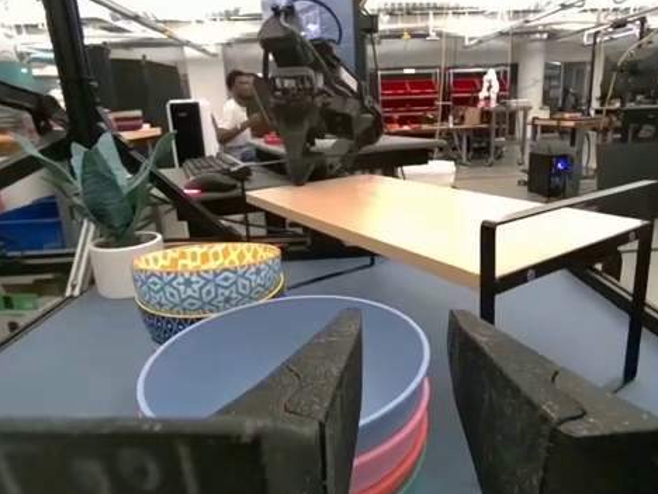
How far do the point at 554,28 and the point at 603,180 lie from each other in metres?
1.74

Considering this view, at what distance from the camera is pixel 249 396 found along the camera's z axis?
2.57 inches

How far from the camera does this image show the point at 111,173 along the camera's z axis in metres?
0.63

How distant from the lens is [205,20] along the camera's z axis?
14.128ft

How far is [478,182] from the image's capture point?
194.97 inches

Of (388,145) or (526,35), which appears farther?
(526,35)

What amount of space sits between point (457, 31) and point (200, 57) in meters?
2.71

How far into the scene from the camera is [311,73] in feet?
2.08

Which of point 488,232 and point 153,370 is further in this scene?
point 488,232

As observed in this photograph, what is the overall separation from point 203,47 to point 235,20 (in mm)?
395

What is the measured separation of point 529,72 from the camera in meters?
4.95

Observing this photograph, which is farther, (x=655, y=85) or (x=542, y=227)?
(x=655, y=85)

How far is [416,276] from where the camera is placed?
706 mm

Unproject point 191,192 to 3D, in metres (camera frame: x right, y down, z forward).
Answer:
(-0.326, -0.131, 1.122)

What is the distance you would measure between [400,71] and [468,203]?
16.153ft

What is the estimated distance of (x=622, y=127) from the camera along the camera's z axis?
4676mm

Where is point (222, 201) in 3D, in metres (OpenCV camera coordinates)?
(-0.254, -0.109, 1.129)

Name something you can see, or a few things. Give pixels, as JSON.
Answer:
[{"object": "person", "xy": [239, 109]}]
